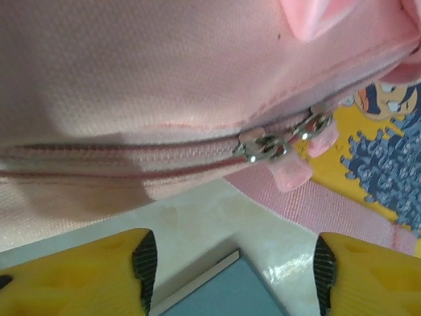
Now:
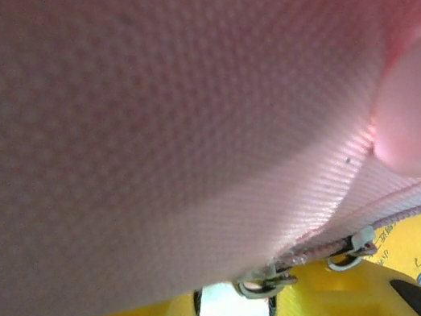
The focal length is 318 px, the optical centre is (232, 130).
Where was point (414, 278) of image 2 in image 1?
[338, 160]
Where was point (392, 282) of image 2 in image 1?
on the gripper
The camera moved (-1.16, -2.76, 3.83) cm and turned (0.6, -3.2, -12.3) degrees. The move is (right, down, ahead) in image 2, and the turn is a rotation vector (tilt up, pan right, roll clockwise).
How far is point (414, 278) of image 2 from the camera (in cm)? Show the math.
Same point in image 1: (338, 160)
Lens distortion: small
With the camera's turn undone = (338, 160) rotated by (-0.6, 3.2, 12.3) degrees = (349, 188)
Parallax in y = 188 - 278 = -90 px
Pixels from centre = 188 - 130 = 58 px
Depth = (focal length * move down - pixels from centre * move ahead) / parallax = (318 * (-2.76) - 58 * 3.83) / (-90) = (-877.68 - 222.14) / (-90) = -1099.82 / (-90) = 12.2 cm
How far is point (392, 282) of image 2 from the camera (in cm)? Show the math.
Same point in image 1: it moves with the camera, so can't triangulate
Depth: about 6.3 cm
